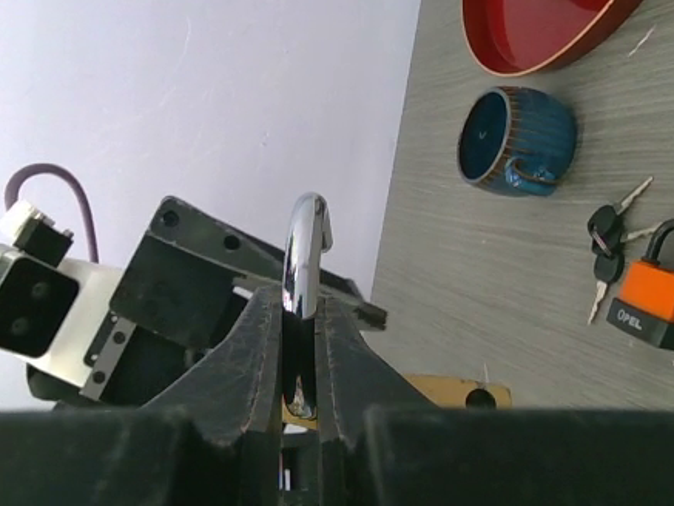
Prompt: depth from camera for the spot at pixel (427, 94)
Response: 740 mm.

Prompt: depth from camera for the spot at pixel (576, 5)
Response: 477 mm.

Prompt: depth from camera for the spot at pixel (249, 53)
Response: 814 mm.

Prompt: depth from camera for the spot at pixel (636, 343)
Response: 384 mm.

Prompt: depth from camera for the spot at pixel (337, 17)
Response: 839 mm.

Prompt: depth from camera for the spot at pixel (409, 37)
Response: 876 mm.

